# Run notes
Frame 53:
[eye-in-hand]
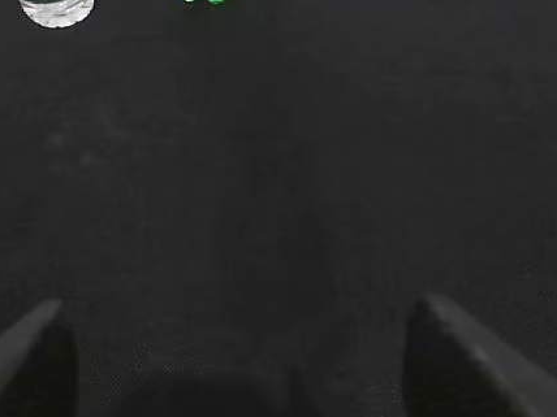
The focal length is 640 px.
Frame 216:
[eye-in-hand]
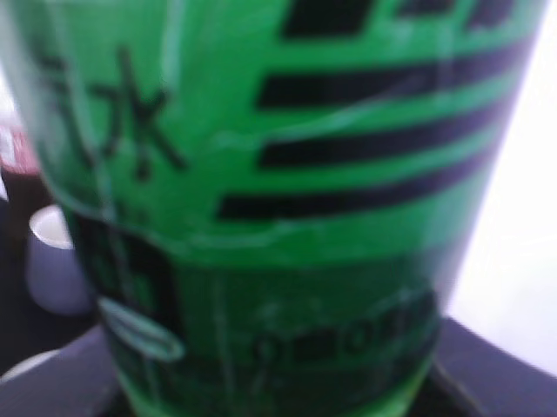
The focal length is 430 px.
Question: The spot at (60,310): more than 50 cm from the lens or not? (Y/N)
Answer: N.

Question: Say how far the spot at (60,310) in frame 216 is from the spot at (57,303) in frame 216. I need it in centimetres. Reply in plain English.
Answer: Around 0.7 cm.

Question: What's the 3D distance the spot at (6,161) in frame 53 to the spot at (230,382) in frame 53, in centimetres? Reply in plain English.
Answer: The distance is about 20.8 cm.

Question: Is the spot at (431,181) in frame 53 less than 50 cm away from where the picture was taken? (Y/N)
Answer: Y.

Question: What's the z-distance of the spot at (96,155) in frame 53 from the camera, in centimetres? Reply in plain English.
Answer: 40.3 cm from the camera.

